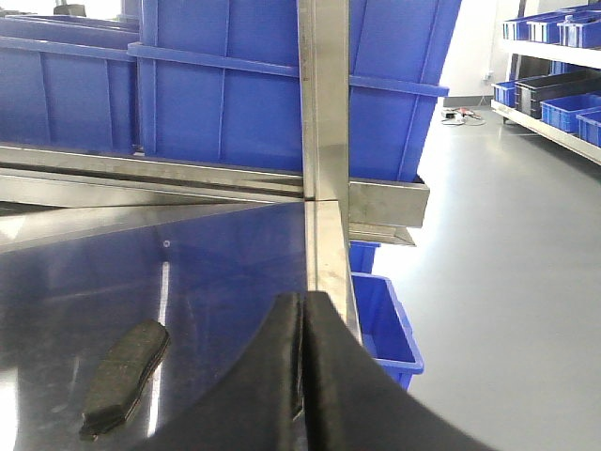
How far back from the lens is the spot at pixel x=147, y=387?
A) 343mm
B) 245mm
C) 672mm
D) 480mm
A
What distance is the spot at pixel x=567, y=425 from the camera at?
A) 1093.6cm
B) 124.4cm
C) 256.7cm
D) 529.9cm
B
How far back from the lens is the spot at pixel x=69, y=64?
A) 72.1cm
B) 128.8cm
A
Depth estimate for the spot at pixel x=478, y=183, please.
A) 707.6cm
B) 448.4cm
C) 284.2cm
C
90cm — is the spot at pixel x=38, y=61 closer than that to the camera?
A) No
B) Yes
B
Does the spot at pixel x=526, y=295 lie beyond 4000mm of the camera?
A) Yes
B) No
B
